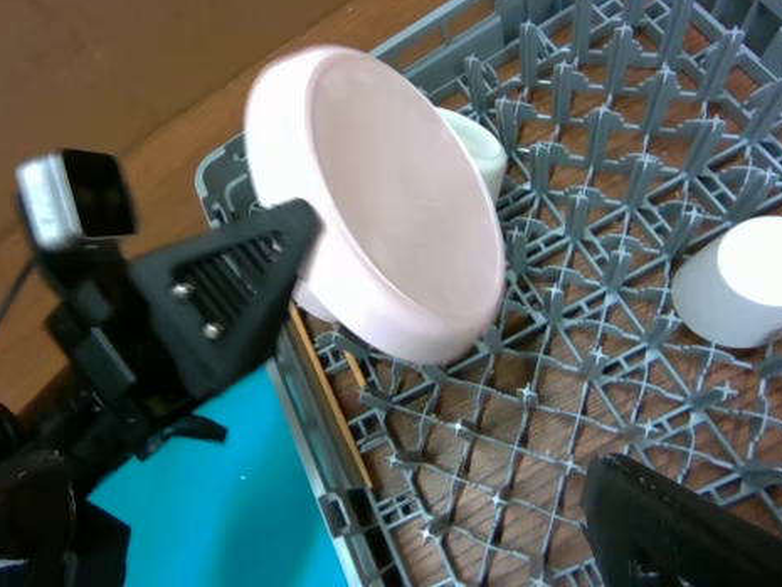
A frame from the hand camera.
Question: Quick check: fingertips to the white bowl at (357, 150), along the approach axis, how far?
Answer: 18.6 cm

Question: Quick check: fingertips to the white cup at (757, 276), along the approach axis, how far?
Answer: 22.9 cm

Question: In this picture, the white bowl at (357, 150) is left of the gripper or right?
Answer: right

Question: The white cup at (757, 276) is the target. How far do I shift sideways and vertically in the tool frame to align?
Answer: right 25.8 cm and down 6.2 cm

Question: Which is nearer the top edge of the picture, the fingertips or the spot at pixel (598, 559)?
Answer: the fingertips

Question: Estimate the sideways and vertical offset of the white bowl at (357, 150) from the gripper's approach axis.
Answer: right 1.2 cm and up 2.1 cm

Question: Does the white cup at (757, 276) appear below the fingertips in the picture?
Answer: no

